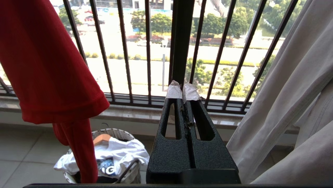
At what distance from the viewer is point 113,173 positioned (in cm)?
76.5

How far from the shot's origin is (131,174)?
777mm

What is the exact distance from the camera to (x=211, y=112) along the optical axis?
3.602ft

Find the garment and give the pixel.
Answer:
(44, 65)
